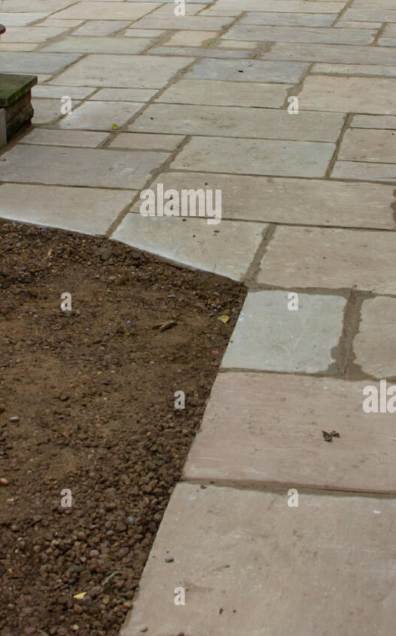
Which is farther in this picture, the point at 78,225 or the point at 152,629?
the point at 78,225

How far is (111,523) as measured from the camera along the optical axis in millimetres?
2600

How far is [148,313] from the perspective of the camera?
370cm

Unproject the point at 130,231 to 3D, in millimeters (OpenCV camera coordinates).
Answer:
(-283, -362, 4376)

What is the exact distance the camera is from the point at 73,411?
3074mm

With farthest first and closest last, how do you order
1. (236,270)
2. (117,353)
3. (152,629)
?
(236,270)
(117,353)
(152,629)

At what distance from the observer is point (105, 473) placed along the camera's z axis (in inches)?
110

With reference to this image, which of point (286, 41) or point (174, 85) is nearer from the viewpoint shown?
point (174, 85)

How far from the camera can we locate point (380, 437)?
295 centimetres

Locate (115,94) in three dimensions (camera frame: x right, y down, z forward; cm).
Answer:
(-52, -141, 655)

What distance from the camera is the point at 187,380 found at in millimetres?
3273

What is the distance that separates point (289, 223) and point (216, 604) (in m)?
2.43

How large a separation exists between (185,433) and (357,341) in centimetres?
78

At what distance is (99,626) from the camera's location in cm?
228

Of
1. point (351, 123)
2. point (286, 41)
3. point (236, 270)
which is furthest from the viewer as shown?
point (286, 41)

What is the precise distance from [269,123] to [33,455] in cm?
352

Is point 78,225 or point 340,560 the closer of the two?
point 340,560

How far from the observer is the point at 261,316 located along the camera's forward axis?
3.67 meters

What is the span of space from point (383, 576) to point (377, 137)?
367 centimetres

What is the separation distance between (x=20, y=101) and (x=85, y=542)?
360 centimetres

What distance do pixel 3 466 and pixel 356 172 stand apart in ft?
9.42

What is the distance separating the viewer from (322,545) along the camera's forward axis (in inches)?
99.0

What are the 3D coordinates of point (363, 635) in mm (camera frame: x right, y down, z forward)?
(344, 658, 2241)
